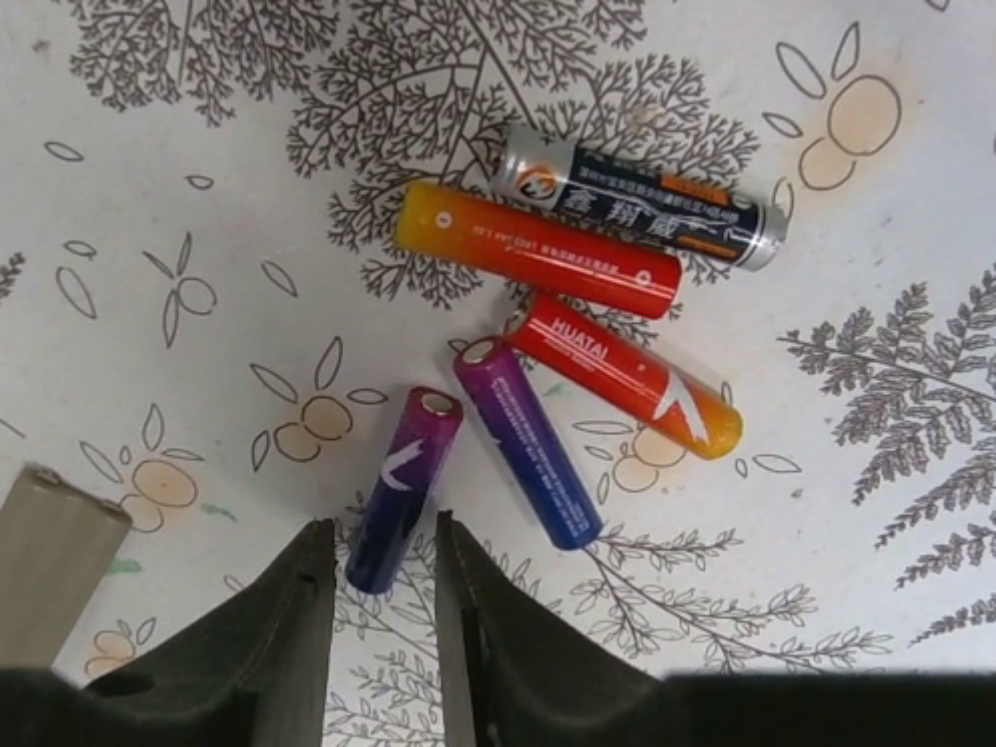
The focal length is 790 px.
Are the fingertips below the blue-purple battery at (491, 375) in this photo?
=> yes
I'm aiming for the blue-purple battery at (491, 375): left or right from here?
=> right
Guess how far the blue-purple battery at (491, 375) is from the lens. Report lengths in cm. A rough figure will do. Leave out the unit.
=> 13
